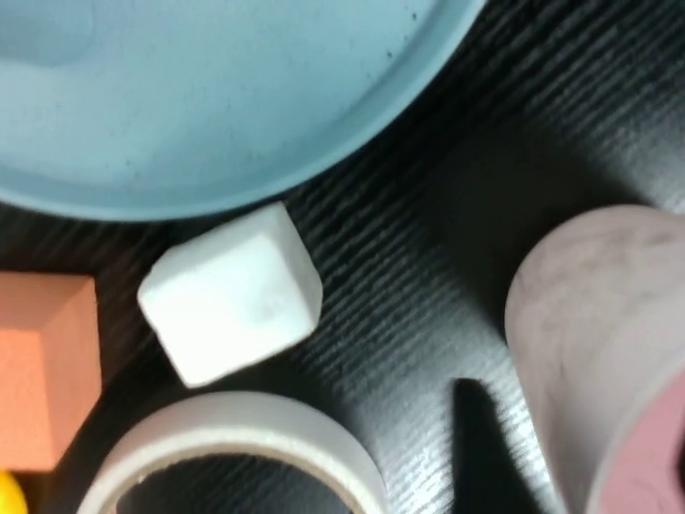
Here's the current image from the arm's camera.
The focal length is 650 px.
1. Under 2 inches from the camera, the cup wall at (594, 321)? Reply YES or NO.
NO.
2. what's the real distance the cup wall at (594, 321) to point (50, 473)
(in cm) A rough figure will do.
The distance from the cup wall at (594, 321) to point (50, 473) is 16 centimeters.
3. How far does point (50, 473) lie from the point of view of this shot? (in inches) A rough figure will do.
From where the picture was taken, point (50, 473) is about 7 inches away.
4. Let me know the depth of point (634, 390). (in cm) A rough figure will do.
The camera sees point (634, 390) at a depth of 11 centimeters.
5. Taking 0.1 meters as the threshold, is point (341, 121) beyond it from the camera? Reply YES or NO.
YES.
